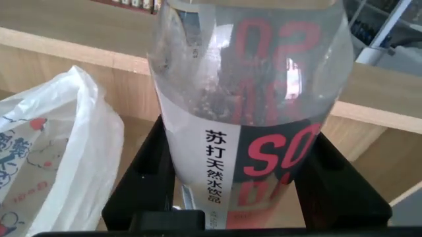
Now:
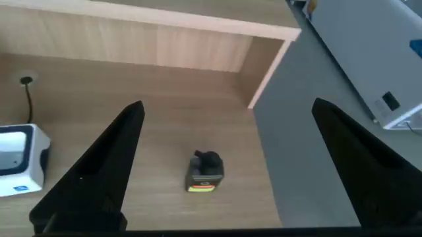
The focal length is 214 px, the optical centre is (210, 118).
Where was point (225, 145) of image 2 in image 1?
out of view
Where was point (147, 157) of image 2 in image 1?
out of view
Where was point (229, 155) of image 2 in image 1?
out of view
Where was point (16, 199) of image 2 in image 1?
out of view
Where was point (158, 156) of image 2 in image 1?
out of view
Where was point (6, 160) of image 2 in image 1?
out of view
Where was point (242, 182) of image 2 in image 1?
out of view
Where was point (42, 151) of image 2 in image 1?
out of view
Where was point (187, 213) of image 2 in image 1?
out of view
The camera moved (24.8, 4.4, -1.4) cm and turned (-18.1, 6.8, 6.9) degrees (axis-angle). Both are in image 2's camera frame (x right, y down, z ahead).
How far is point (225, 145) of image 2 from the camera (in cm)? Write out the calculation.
Same point in image 1: out of view, so can't triangulate
Estimated depth ~ 55.3 cm
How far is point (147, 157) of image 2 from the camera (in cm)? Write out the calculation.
Same point in image 1: out of view, so can't triangulate
Estimated depth ~ 48.3 cm
